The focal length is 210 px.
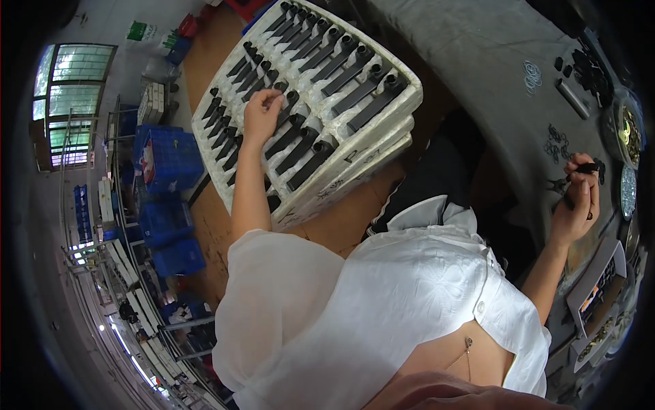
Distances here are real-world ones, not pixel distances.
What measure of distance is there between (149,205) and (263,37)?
5.878 ft

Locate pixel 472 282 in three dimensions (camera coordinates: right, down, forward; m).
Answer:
(0.154, 0.092, 0.180)

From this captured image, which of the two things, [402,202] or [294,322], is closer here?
[294,322]

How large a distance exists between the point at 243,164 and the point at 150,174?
1.485m

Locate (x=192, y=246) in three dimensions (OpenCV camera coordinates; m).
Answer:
(-1.325, 0.454, 1.623)

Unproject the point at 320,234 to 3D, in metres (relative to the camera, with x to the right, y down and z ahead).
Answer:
(-0.074, 0.212, 1.235)

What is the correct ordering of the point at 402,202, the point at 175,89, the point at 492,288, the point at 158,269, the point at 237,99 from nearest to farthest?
the point at 492,288
the point at 402,202
the point at 237,99
the point at 158,269
the point at 175,89

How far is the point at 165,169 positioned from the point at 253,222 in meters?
1.470

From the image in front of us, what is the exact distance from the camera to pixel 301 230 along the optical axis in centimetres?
122.5

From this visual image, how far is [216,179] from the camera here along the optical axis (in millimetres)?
531

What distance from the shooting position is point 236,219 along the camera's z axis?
1.109 feet

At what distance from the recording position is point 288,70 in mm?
401

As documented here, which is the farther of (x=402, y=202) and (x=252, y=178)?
(x=402, y=202)

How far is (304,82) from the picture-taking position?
0.404m

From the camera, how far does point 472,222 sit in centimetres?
37.1

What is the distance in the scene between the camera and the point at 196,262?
1.615 meters

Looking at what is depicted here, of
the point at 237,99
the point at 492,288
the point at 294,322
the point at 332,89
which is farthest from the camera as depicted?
the point at 237,99

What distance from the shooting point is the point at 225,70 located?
19.33 inches

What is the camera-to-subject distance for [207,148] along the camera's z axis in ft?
1.813

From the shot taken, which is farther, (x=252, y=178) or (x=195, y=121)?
(x=195, y=121)

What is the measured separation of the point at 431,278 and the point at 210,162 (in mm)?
613

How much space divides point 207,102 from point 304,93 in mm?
399

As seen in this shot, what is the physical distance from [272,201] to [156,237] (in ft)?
6.068
